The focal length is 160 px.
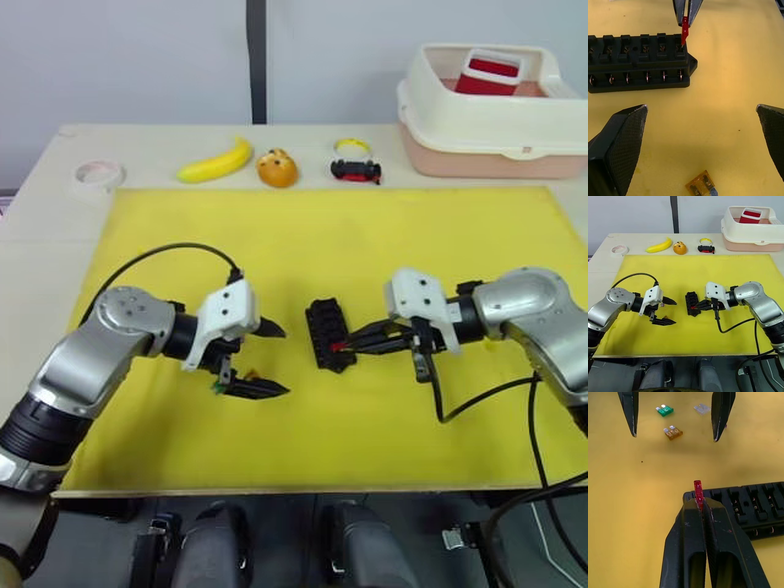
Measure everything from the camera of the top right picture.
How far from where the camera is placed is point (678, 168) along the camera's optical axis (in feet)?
0.406

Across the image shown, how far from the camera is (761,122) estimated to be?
97 mm

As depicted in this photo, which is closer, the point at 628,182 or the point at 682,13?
the point at 628,182

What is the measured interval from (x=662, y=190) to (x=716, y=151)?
1.96 inches

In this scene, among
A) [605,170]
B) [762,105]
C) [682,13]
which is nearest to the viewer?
[605,170]

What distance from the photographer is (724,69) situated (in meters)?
0.171

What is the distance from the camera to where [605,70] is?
0.139 m

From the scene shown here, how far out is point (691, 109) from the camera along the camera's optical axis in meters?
0.149

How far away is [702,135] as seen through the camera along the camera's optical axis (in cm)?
13.6

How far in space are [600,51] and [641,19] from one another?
0.094 m

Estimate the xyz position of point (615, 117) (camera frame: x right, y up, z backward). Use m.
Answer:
(-0.032, -0.009, -0.074)

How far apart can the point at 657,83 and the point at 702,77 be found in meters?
0.047

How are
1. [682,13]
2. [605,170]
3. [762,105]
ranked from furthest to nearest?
[682,13], [762,105], [605,170]

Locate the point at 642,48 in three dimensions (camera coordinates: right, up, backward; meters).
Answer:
(-0.039, 0.044, -0.145)

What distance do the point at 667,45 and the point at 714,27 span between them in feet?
0.296

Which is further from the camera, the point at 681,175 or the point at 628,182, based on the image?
the point at 681,175

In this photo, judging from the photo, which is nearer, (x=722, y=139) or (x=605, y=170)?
(x=605, y=170)

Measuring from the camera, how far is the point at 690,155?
0.128 metres

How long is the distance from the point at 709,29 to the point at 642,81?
11.3 centimetres

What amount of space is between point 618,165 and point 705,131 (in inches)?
3.39

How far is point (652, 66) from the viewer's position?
0.139 m

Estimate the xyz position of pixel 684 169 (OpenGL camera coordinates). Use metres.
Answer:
(-0.001, -0.055, -0.124)

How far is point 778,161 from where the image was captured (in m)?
0.078
